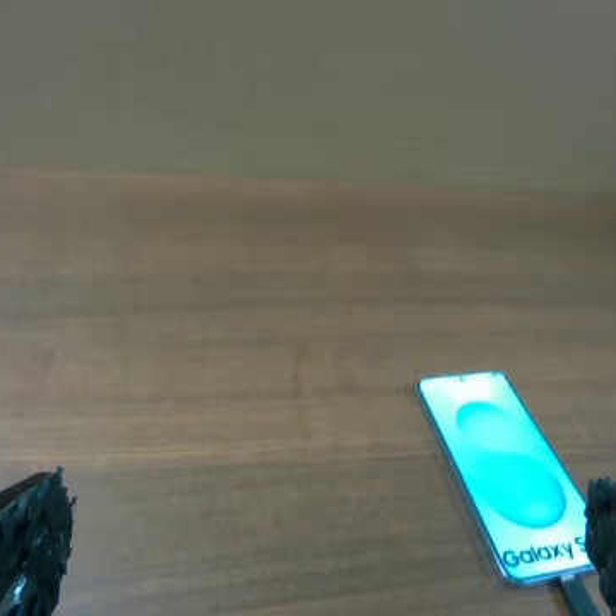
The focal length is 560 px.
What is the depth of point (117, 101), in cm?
55.5
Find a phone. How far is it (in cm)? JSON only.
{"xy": [527, 502], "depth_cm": 32.2}
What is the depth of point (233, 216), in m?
0.555
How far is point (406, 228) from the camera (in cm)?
58.0
